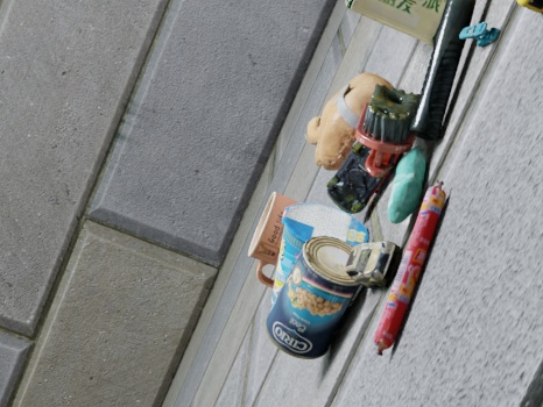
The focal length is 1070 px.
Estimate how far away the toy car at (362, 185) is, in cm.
121.8
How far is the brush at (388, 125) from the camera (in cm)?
109.6
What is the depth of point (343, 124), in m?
1.34
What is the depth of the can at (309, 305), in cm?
111.3
